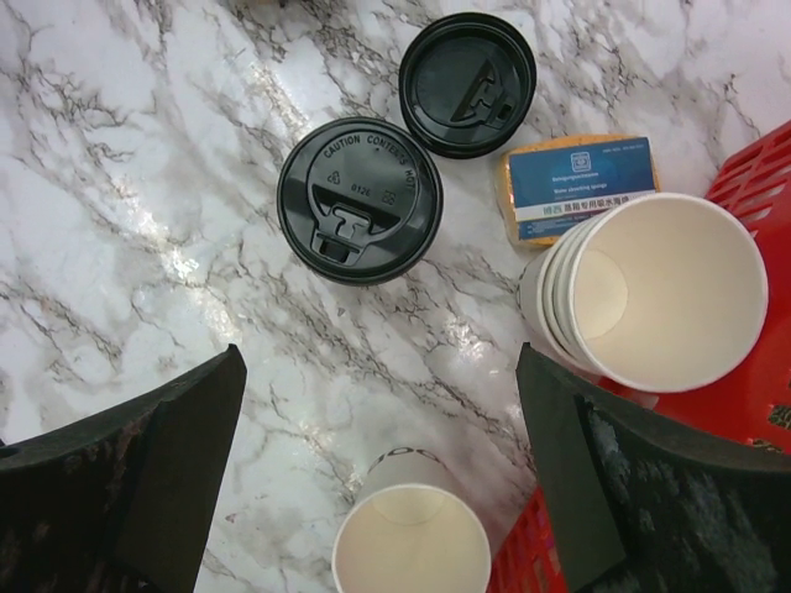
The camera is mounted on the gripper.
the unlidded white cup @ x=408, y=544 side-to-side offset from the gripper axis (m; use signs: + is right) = +0.013
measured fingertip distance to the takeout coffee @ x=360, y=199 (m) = 0.128
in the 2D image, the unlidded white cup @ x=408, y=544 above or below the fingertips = below
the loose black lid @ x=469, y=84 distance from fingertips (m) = 0.258
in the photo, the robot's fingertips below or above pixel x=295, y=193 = below
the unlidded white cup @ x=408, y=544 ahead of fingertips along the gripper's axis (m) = 0.008
